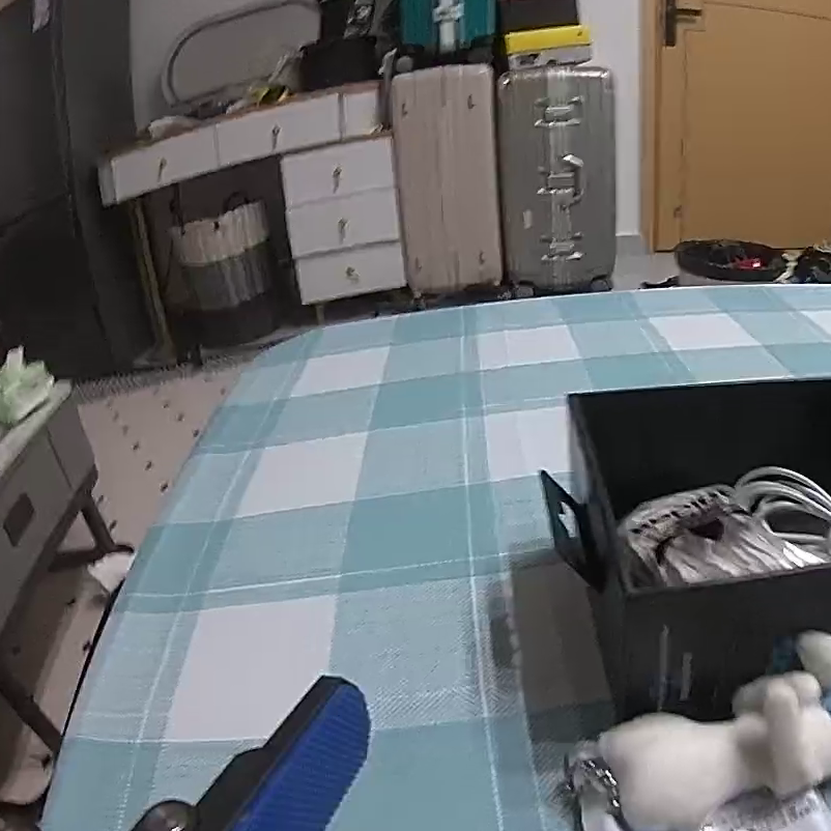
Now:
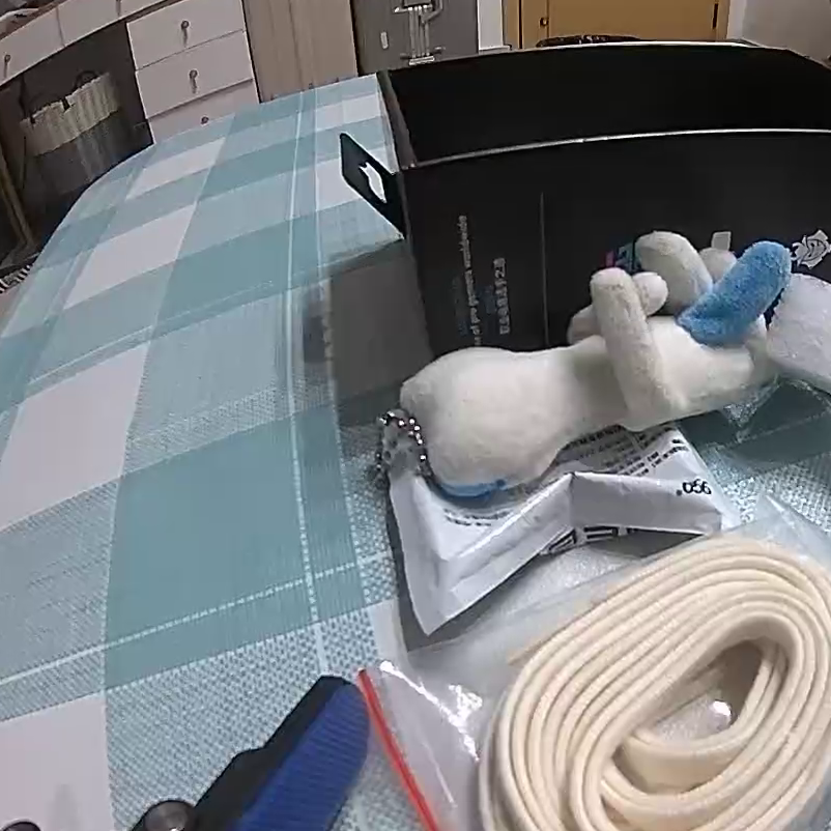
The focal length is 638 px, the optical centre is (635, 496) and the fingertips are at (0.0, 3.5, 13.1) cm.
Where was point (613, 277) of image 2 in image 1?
[781, 691]
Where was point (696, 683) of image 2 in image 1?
out of view
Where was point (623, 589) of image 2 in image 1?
out of view
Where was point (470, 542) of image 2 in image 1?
out of view
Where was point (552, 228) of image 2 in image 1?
[735, 635]
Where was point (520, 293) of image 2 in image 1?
[699, 671]
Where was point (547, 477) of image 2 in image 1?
[710, 822]
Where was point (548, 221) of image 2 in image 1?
[733, 630]
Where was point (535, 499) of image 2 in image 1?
out of view
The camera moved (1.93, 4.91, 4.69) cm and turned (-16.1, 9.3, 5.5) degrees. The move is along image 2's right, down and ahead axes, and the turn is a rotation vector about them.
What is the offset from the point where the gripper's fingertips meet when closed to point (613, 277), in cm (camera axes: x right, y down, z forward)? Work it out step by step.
In image 1: (781, 691)
Lens distortion: too large to triangulate
Estimated depth ≈ 13.2 cm
Right of the camera ≈ -0.5 cm
Down from the camera ≈ -4.7 cm
From the fingertips = (right, down, depth) - fingertips = (-0.5, -4.7, 13.2) - (0.0, 3.5, 13.1) = (-0.5, -8.2, 0.1) cm
Would closing now pinch that exact spot? no
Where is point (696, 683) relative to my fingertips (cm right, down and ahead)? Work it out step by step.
In image 1: out of view, so can't triangulate
Estimated depth ≈ 11.6 cm
Right of the camera = (x - centre x) * depth / focal length = (696 - 635) * 11.6 / 638 = 1.1 cm
Down from the camera = (y - centre y) * depth / focal length = (683 - 496) * 11.6 / 638 = 3.4 cm
From the fingertips = (right, down, depth) - fingertips = (1.1, 3.4, 11.6) - (0.0, 3.5, 13.1) = (1.1, -0.1, -1.5) cm
Would closing now pinch that exact spot? yes
